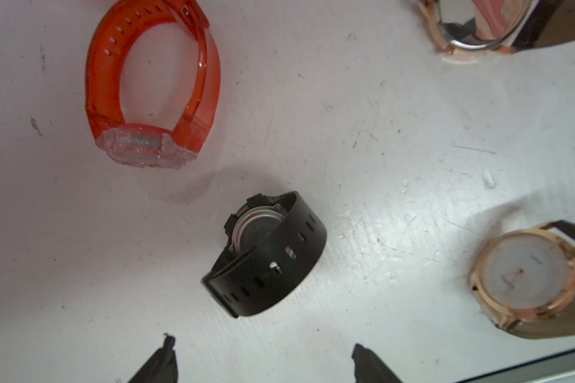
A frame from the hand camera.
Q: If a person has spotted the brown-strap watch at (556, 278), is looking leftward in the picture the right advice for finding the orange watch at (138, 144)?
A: Yes
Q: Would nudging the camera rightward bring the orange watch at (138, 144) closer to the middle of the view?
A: No
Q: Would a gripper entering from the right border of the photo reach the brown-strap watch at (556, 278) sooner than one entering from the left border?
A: Yes
